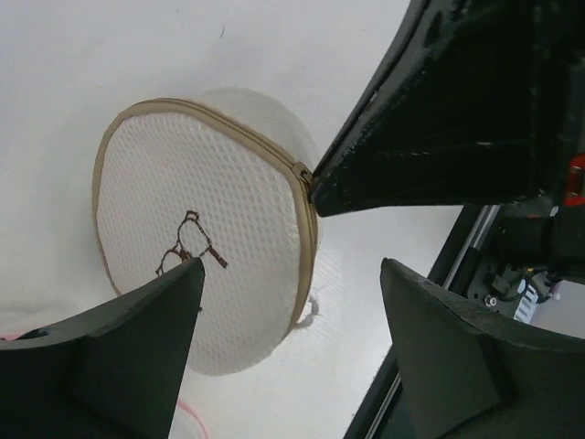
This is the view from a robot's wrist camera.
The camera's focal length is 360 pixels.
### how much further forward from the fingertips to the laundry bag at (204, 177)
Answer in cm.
Approximately 4.2cm.

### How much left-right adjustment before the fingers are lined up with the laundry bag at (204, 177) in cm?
4.1cm to the left.

